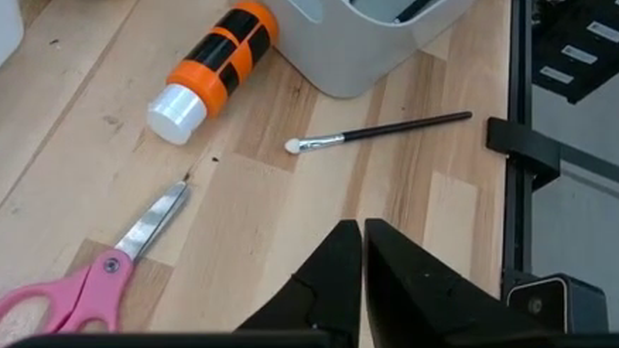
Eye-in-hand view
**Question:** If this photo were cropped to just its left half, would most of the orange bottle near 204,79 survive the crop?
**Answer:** Yes.

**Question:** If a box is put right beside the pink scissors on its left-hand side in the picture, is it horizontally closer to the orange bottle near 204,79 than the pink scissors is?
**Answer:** No.

